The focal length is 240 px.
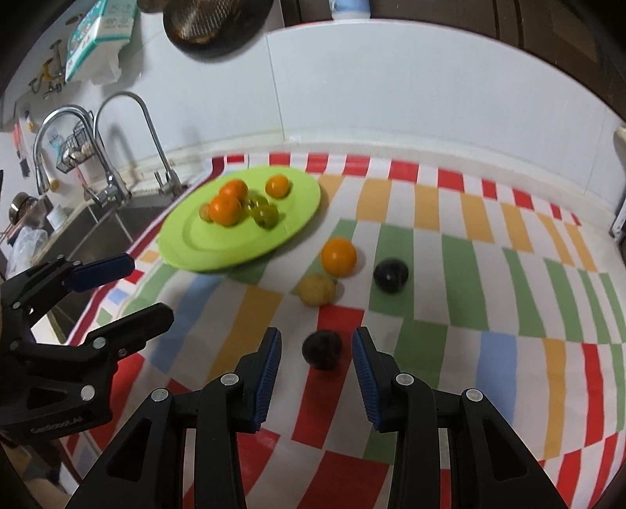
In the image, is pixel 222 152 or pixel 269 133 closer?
pixel 269 133

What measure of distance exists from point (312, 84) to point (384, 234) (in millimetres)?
259

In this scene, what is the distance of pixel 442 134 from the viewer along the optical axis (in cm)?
28.5

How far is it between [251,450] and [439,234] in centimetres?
26.2

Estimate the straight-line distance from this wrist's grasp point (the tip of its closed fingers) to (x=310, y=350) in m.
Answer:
0.03

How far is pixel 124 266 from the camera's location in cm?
13.5

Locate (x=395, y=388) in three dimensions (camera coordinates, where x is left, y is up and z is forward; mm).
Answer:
(-27, -41, 72)

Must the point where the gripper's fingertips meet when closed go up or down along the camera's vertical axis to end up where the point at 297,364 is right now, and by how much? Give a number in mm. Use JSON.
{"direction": "down", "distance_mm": 31}

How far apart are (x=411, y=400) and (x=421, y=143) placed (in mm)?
359

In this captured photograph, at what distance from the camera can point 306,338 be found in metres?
0.16

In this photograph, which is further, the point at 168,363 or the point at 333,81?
the point at 333,81

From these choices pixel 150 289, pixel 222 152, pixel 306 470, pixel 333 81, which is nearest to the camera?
pixel 306 470

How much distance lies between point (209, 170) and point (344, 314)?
1.370ft

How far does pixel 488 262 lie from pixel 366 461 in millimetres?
212

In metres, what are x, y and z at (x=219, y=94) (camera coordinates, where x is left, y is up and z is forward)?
(0.177, 0.317, 0.326)

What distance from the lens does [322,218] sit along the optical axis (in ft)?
0.90

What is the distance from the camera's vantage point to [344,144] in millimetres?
340

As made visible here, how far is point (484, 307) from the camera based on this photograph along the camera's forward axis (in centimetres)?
17.1

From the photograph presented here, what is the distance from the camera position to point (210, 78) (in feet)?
0.99

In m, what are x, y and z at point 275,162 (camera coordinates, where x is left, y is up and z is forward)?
(0.071, 0.184, 0.382)

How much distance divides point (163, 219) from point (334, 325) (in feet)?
1.09

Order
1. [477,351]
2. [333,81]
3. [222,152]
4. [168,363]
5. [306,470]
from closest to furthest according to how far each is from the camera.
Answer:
1. [306,470]
2. [477,351]
3. [168,363]
4. [333,81]
5. [222,152]

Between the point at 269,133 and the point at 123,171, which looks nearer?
the point at 269,133

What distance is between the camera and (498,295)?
175 mm

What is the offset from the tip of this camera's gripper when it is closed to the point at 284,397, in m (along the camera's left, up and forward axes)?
(0.023, -0.051, 0.017)

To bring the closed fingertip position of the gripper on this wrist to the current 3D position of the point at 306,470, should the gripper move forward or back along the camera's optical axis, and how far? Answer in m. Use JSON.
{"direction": "back", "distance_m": 0.018}

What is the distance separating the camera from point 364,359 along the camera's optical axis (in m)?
0.09
